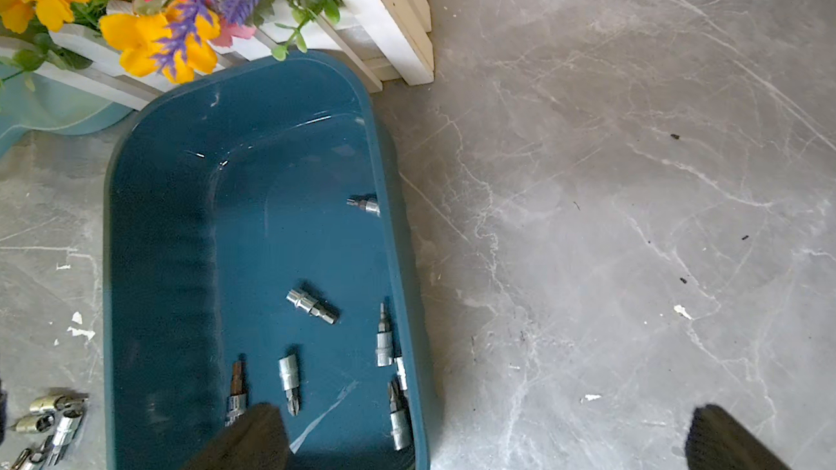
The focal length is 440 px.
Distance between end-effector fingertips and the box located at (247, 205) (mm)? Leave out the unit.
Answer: 265
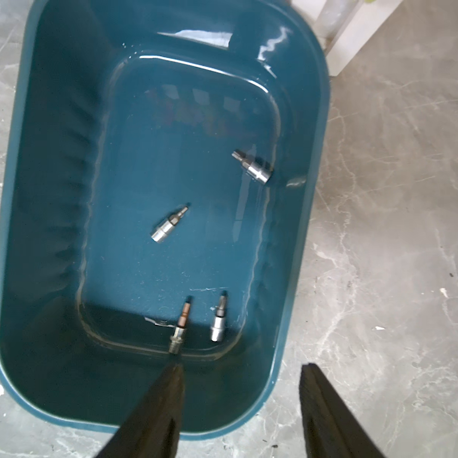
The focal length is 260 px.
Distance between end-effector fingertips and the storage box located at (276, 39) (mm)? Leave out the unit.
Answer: 174
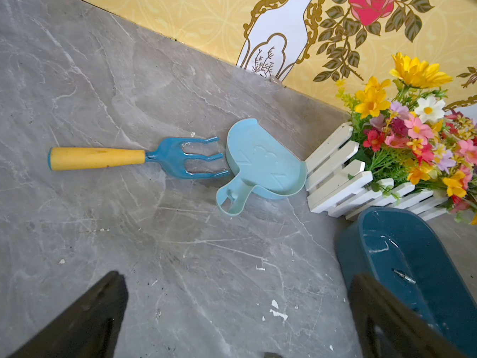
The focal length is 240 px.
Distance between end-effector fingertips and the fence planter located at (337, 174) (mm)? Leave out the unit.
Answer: 290
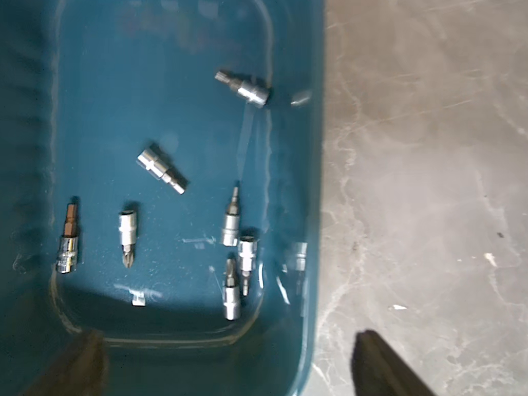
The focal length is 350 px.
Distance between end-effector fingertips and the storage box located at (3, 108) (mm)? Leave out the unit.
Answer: 161
